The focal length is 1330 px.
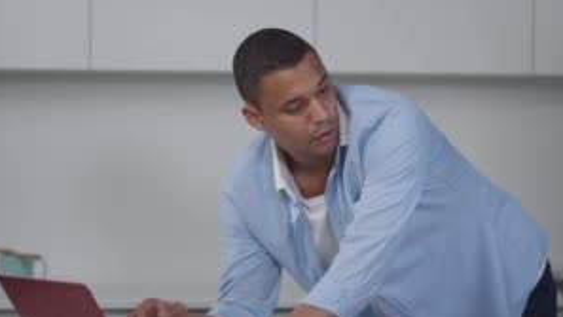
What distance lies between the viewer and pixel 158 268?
4.28 m

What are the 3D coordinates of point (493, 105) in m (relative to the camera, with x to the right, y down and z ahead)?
(0.69, -0.17, 4.31)

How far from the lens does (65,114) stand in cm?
426

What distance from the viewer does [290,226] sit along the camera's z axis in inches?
102

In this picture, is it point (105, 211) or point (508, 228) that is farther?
point (105, 211)

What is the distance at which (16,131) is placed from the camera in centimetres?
426

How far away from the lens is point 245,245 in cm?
263

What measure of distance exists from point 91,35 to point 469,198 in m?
1.60

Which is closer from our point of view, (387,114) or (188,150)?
(387,114)

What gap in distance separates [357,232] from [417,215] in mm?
308

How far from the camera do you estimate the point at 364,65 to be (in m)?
3.93

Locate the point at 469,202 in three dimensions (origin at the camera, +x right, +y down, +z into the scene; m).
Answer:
(0.38, 0.09, 2.66)

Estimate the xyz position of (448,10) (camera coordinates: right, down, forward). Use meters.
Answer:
(0.49, -0.44, 3.93)

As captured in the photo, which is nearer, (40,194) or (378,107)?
(378,107)

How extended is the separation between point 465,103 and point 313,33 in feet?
2.18

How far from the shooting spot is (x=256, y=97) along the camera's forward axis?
2419 mm

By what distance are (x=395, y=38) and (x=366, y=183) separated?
5.34 feet

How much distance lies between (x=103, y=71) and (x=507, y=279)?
173 cm

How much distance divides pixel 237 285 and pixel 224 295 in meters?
0.03

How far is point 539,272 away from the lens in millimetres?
2727

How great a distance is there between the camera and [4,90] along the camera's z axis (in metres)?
4.25
